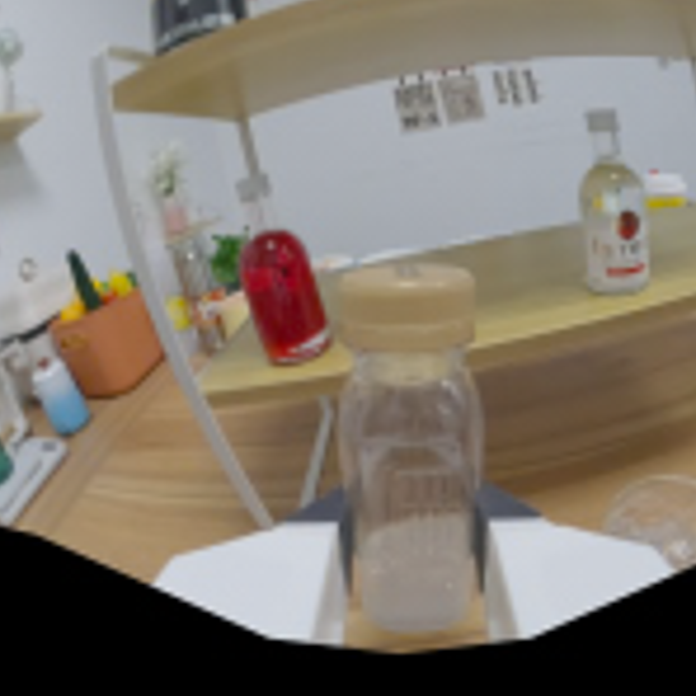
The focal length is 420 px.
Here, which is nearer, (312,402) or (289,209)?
(312,402)

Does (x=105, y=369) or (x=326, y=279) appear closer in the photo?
(x=326, y=279)

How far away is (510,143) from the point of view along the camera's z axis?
1.683m

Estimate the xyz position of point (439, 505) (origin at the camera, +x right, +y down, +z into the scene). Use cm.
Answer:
(2.2, 4.2, 10.0)

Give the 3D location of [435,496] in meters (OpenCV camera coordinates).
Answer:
(0.021, 0.039, 0.099)

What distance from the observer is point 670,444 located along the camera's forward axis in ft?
0.834

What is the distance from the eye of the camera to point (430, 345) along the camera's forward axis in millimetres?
89

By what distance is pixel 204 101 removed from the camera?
0.216 meters

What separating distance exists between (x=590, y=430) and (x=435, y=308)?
306 millimetres

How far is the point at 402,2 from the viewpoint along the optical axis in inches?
4.83

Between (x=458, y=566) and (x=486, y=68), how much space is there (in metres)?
2.071

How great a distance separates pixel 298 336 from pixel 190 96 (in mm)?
154

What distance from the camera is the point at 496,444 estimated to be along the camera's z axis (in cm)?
34.0

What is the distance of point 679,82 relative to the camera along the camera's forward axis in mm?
1327

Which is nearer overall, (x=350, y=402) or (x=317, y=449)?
(x=350, y=402)

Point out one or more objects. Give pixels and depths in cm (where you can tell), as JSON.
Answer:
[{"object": "two-level wooden shelf", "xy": [486, 11], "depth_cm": 14.1}, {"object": "clear glass cup", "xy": [660, 514]}, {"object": "red label", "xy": [613, 223], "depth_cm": 16.5}, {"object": "orange pot", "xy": [110, 345], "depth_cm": 60.4}, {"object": "clear bottle", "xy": [411, 463]}]

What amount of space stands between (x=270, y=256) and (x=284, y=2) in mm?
2117

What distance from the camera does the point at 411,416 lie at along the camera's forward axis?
9.4cm
